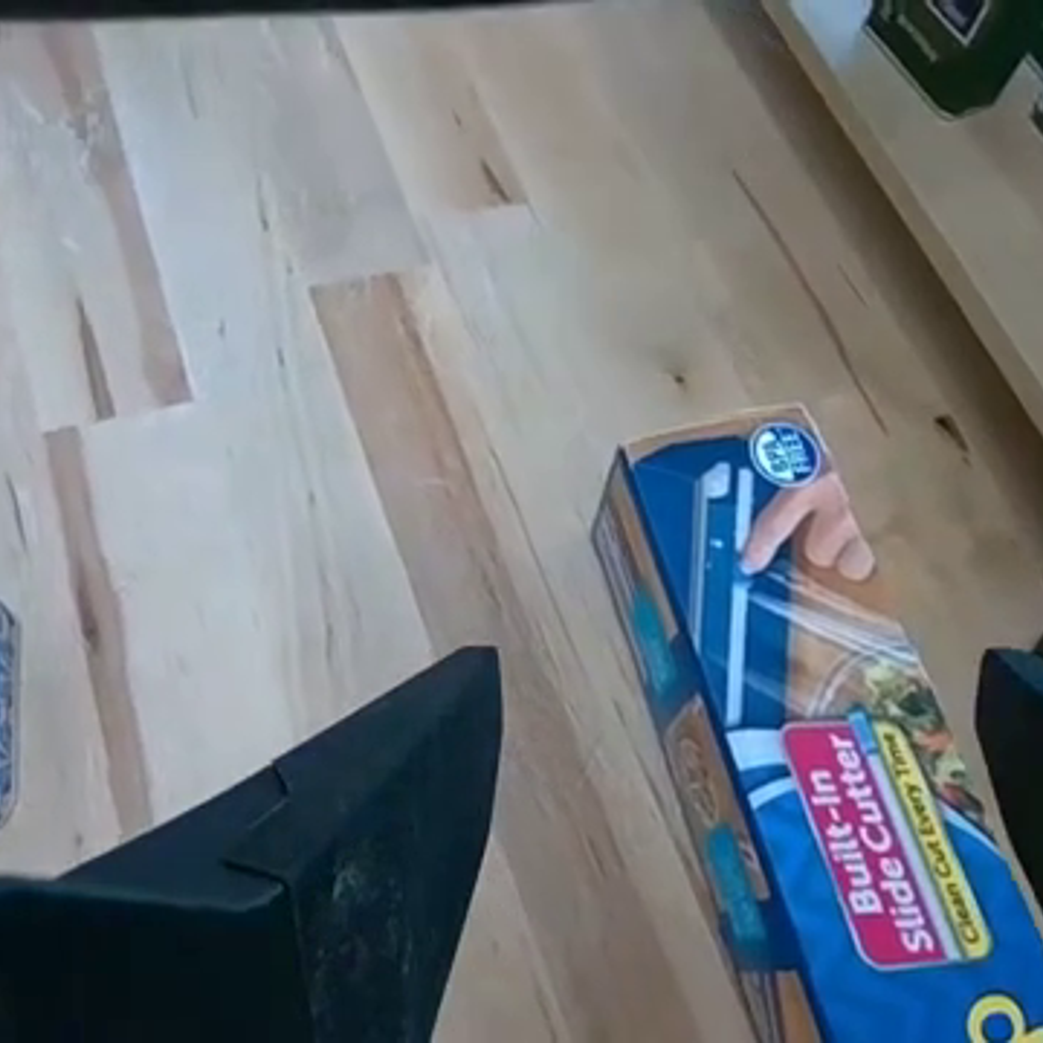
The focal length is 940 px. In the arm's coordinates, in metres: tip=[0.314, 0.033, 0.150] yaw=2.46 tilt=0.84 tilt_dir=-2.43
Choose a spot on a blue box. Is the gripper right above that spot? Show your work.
Blue box: at (867, 911)
Going straight down, the gripper lands at: (583, 864)
Gap right in the picture ~ 0.057 m
Gap up in the picture ~ -0.017 m
Picture right, in the arm's axes = (cos(yaw), sin(yaw)) = (cos(2.46), sin(2.46)) = (-0.777, 0.630)
Picture up, in the arm's axes = (-sin(yaw), cos(yaw)) = (-0.630, -0.777)
Move = gap right * picture right + gap up * picture up = 0.057 * (-0.777, 0.630) + (-0.017) * (-0.630, -0.777) = (-0.034, 0.049) m
New position = tip + move = (0.314, 0.033) + (-0.034, 0.049) = (0.280, 0.082) m
Length of the move = sqrt((-0.034)**2 + 0.049**2) = 0.060 m
Lined up (within 0.02 m)? 0.060 >= 0.02, so no
